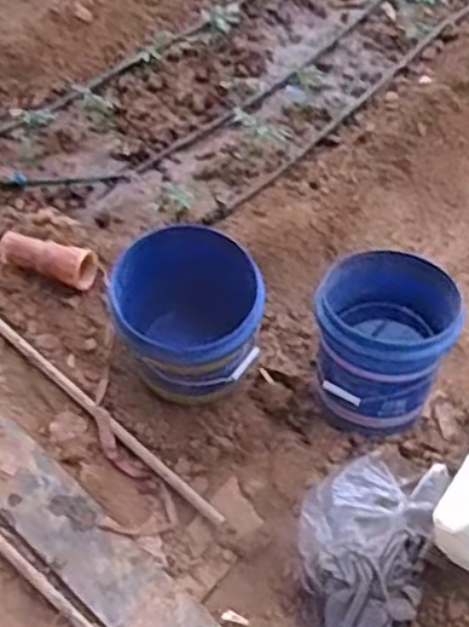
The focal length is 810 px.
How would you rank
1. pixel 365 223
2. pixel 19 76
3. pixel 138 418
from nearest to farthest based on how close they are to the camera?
pixel 138 418
pixel 365 223
pixel 19 76

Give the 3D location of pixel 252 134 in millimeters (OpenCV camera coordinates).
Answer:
(48, -417, 2052)

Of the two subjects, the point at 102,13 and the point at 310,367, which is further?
the point at 102,13

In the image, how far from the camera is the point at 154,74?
2173 millimetres

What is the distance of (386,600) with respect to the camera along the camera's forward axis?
1346 millimetres

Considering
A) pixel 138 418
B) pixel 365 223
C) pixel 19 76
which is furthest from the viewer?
pixel 19 76

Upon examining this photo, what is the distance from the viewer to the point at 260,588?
145.4 cm

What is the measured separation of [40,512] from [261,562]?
42.9cm

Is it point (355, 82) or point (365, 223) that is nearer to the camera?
point (365, 223)

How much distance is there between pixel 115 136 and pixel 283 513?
3.354 ft

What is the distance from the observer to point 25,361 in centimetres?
172.1

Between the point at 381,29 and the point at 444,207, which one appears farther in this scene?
the point at 381,29

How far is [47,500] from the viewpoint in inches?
61.02

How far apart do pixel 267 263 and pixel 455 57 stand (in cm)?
79.5

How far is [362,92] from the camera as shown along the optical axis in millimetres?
2118

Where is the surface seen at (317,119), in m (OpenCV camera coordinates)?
(0.208, -0.463, 2.078)

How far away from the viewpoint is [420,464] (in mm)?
1546

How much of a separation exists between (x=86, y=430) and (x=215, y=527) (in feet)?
1.072

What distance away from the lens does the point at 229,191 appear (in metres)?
1.977

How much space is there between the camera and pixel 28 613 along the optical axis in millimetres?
1436

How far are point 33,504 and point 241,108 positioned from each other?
42.94 inches

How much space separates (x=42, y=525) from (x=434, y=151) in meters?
1.241

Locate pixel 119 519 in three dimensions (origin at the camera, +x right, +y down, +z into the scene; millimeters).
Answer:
(-220, 394, 1535)
